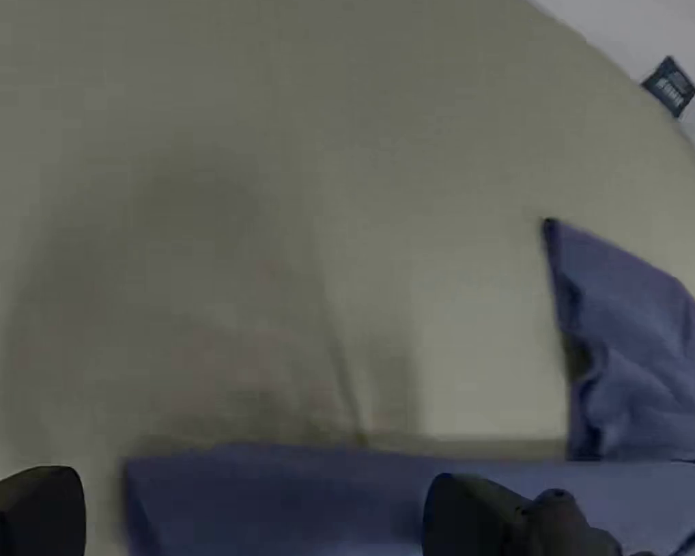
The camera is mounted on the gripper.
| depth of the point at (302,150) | 16.3 centimetres |
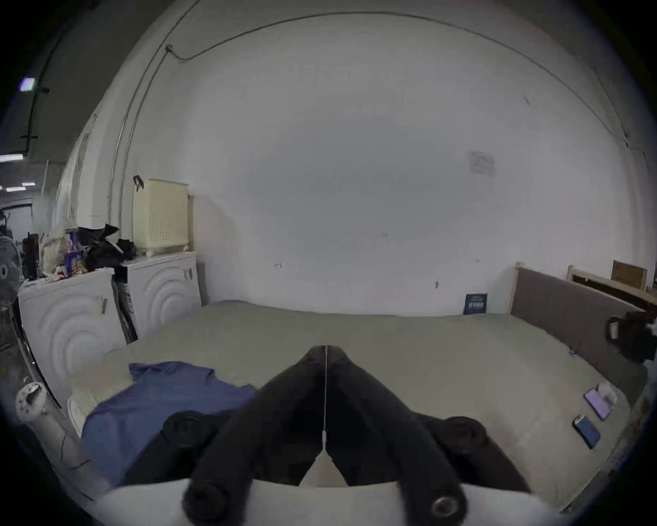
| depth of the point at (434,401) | 42.4 centimetres |
